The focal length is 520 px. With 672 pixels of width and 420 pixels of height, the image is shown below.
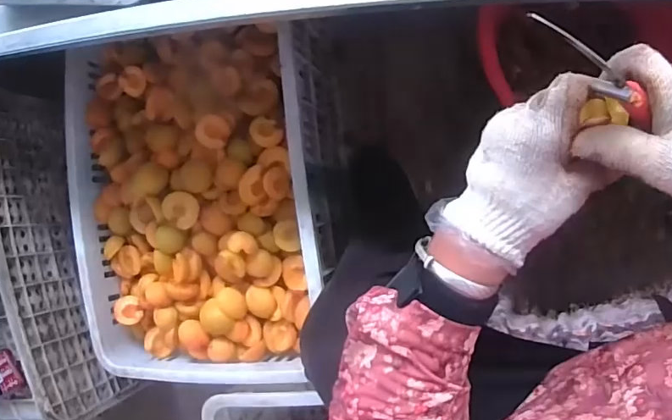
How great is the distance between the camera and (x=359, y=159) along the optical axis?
0.82m

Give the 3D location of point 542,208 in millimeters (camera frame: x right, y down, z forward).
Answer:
(126, 2, 303)

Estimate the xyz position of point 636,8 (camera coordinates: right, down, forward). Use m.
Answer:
(0.431, -0.278, 0.614)

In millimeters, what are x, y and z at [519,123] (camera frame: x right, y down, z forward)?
(111, -51, 298)

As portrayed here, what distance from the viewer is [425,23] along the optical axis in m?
0.81

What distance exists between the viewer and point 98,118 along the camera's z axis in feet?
2.34

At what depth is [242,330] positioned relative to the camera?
2.169 ft

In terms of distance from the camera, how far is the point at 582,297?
769mm

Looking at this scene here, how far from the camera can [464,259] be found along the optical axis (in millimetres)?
324

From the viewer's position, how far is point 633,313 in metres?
0.57

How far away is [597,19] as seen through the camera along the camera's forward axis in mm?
656

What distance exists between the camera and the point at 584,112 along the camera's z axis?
11.59 inches
